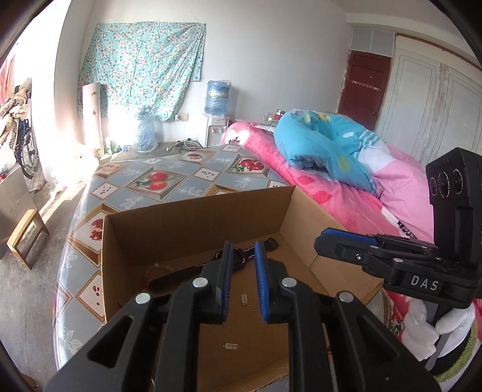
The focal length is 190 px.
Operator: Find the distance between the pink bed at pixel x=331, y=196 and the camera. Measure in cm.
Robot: roughly 46.6cm
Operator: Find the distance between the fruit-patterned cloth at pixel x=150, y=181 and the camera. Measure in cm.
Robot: roughly 45.0cm
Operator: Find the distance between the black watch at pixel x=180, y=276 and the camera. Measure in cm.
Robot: roughly 24.6cm
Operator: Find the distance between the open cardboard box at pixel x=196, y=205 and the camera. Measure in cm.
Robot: roughly 24.4cm
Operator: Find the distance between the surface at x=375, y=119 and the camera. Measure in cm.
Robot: roughly 197.0cm
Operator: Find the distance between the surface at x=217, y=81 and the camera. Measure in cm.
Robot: roughly 160.7cm
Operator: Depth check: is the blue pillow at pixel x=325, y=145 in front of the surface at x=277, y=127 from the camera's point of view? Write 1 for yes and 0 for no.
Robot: 1
